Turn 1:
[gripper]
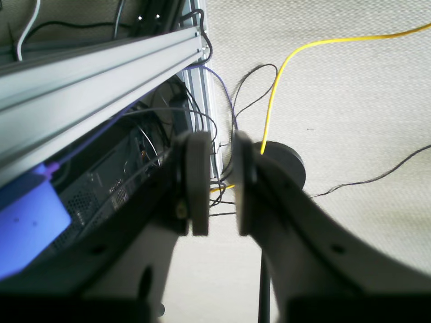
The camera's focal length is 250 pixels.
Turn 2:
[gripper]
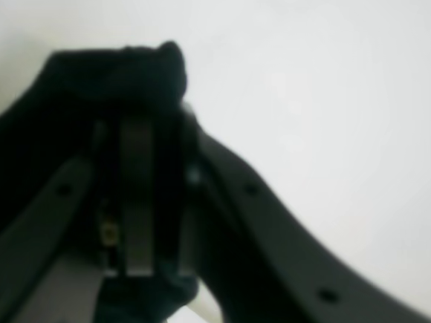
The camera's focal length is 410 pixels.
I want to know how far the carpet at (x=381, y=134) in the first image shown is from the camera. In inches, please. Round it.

24 inches

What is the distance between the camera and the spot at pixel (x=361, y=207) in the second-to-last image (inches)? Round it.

29 inches

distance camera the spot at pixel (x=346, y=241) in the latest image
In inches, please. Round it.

28 inches

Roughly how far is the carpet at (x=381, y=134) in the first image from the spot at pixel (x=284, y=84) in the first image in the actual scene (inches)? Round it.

11 inches

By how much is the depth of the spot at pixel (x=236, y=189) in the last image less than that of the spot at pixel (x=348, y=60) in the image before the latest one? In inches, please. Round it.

18 inches

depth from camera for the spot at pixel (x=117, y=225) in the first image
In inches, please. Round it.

3 inches

